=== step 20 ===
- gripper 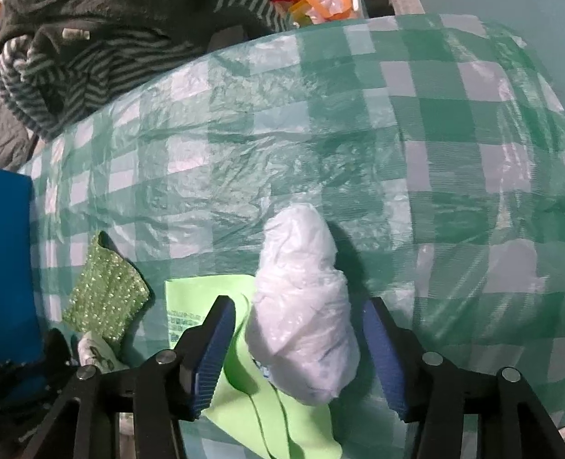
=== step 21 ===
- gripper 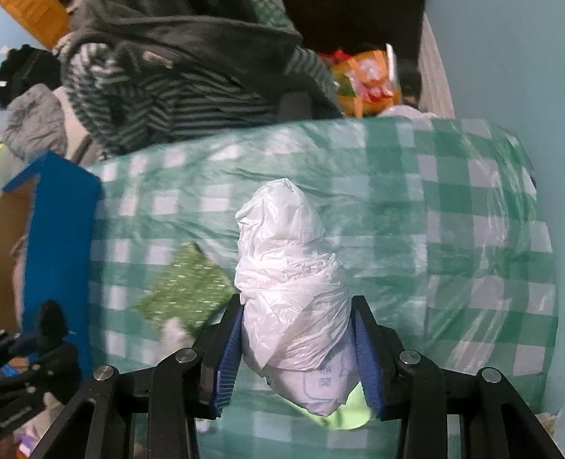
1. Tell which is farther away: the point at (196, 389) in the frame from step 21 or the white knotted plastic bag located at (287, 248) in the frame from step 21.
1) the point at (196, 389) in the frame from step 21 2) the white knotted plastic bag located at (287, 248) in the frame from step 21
2) the white knotted plastic bag located at (287, 248) in the frame from step 21
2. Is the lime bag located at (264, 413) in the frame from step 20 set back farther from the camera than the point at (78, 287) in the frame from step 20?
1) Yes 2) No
2) No
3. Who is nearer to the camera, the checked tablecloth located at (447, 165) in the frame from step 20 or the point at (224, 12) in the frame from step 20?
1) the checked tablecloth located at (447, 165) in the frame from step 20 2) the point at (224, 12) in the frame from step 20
1) the checked tablecloth located at (447, 165) in the frame from step 20
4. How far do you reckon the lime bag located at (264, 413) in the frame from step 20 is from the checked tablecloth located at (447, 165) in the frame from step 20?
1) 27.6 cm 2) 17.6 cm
2) 17.6 cm
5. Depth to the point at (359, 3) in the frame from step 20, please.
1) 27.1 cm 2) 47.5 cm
2) 47.5 cm
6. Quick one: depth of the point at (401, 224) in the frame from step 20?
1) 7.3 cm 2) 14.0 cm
2) 14.0 cm
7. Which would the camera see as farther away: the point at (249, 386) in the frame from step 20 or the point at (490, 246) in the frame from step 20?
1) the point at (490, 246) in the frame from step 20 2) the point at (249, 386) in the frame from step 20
2) the point at (249, 386) in the frame from step 20
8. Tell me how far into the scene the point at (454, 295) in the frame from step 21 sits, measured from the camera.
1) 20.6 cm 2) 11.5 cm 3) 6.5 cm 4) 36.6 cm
1) 20.6 cm
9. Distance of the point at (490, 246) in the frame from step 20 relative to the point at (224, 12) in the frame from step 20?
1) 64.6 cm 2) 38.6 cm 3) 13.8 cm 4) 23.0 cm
2) 38.6 cm
